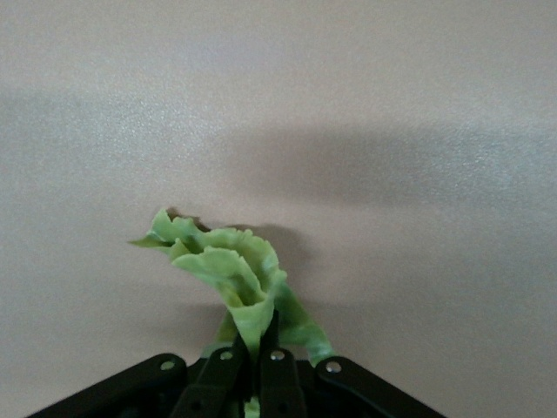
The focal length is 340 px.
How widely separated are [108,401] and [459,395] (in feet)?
0.52

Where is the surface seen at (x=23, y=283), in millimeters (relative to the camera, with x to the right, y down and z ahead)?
(-121, 33, 157)

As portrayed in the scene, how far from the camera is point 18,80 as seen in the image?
0.460 feet

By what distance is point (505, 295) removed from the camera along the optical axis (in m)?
0.15

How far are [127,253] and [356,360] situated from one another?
119mm

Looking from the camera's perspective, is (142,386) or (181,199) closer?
(142,386)

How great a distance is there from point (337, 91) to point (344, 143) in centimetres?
2.1

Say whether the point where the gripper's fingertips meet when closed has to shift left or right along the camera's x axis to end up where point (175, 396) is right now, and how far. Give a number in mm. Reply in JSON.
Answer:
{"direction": "left", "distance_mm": 24}

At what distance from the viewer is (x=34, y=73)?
14.0 cm

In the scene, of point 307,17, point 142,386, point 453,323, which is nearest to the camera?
point 142,386

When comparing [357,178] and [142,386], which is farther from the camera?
[357,178]

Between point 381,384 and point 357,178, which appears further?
point 357,178

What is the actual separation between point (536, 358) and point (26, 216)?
247 millimetres

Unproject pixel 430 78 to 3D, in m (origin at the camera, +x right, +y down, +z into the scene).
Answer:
(0.061, -0.055, 0.137)

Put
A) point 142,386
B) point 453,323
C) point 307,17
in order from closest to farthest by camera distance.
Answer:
point 142,386
point 307,17
point 453,323

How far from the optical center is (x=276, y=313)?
14.8cm

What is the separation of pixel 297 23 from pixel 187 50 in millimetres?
46

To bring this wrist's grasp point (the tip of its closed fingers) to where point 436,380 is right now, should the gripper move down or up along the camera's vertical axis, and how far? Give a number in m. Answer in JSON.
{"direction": "down", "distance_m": 0.019}

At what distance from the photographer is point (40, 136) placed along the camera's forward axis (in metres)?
0.14

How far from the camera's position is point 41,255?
0.15 metres

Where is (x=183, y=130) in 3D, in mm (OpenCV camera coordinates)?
(-42, -35, 143)

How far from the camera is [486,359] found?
160 mm

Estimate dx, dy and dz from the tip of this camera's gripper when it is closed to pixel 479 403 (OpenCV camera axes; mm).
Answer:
(108, 32, 1)

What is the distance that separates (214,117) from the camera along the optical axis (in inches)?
5.58

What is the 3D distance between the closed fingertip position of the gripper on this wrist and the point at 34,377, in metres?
0.11

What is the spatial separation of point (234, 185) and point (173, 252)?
0.04 meters

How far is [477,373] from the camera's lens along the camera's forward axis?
16.2cm
